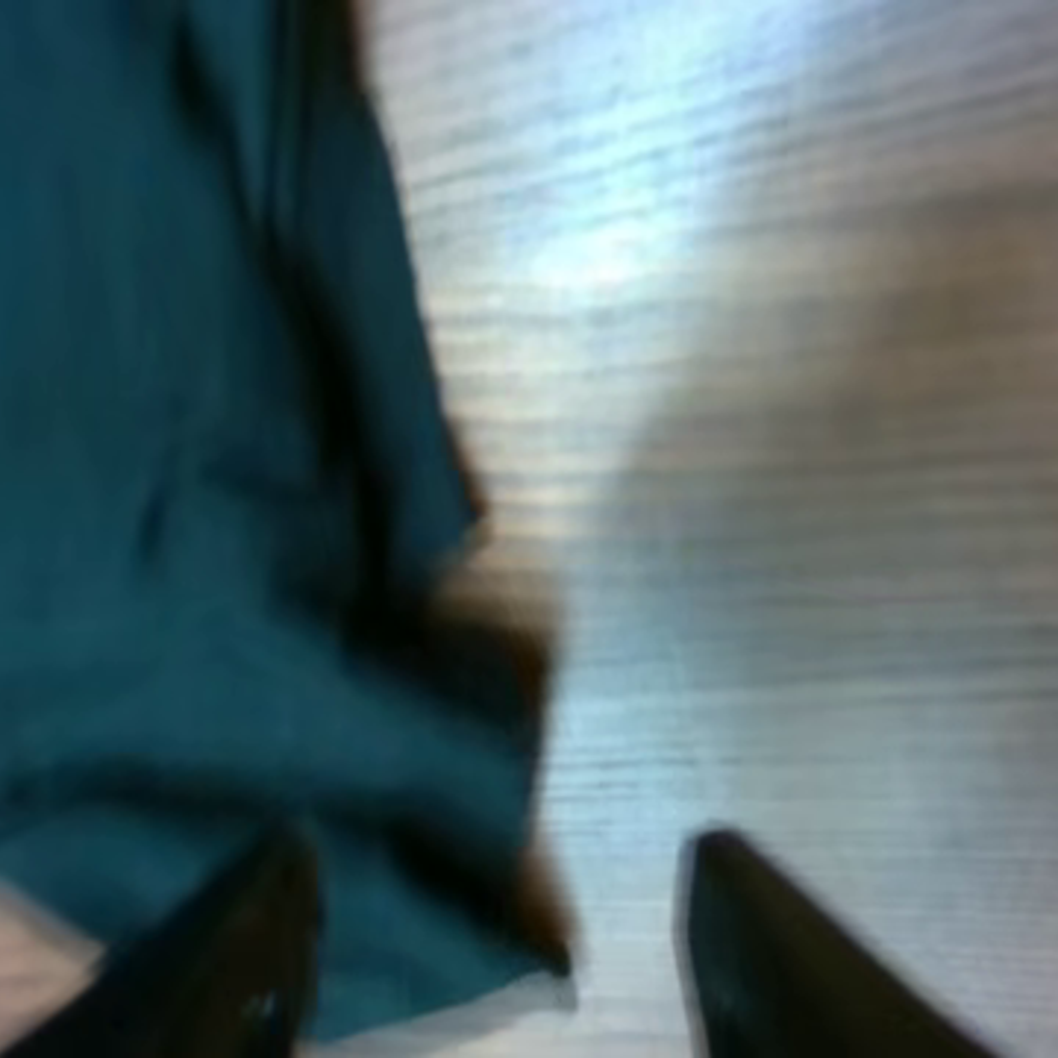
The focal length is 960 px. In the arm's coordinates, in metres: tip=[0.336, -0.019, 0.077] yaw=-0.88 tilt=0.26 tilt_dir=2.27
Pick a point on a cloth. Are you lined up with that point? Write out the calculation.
Cloth: pixel (19, 512)
Where the gripper would land: (620, 530)
Gap right in the picture ≈ -0.111 m
Gap up in the picture ≈ -0.003 m
Picture right, in the arm's axes = (cos(yaw), sin(yaw)) = (cos(-0.88), sin(-0.88)) = (0.637, -0.771)
Picture up, in the arm's axes = (-sin(yaw), cos(yaw)) = (0.771, 0.637)
Move = gap right × picture right + gap up × picture up = -0.111 × (0.637, -0.771) + (-0.003) × (0.771, 0.637) = (-0.073, 0.084) m
New position = tip + move = (0.336, -0.019) + (-0.073, 0.084) = (0.263, 0.065) m
Length of the move = √((-0.073)² + 0.084²) = 0.111 m
Lined up (within 0.02 m)? 0.111 ≥ 0.02, so no
